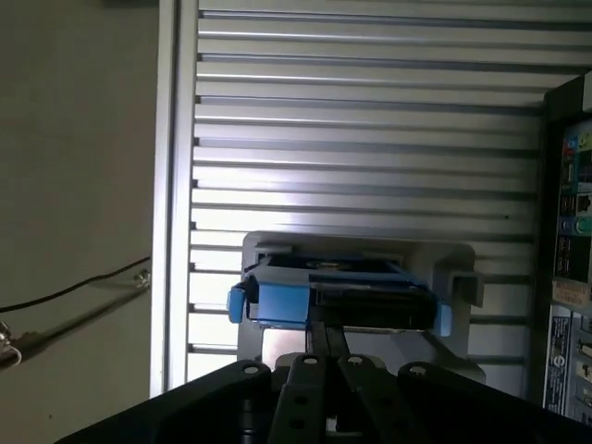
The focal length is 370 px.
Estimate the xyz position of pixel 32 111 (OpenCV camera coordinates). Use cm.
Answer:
(-82.3, -36.3, 113.5)

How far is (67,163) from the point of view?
44.56 inches

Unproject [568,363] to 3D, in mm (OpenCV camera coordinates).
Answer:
(235, 118, 311)

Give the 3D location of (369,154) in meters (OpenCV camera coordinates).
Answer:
(0.069, -0.067, 0.339)

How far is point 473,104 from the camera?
1.100ft

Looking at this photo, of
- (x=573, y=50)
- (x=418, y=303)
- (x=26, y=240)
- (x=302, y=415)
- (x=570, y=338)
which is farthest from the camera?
(x=26, y=240)

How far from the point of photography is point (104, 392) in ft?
3.776

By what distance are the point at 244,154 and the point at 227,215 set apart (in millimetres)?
59

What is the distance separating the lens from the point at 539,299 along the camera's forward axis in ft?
1.086

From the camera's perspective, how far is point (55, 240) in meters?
1.136

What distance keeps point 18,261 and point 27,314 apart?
170 mm

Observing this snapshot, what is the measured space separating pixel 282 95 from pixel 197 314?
0.222 metres

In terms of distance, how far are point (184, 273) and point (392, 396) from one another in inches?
11.48

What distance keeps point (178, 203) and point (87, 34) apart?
1112mm

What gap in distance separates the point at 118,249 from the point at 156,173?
901 millimetres

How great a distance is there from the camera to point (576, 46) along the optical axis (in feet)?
1.089

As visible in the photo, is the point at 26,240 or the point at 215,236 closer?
the point at 215,236

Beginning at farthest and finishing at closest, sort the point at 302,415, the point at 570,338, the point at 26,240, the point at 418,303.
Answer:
the point at 26,240 → the point at 570,338 → the point at 418,303 → the point at 302,415

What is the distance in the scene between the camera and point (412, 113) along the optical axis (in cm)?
33.7

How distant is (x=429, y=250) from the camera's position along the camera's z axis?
33.7 cm

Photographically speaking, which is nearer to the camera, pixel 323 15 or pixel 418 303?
pixel 418 303

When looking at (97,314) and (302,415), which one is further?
(97,314)

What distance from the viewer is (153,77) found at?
44.10 inches
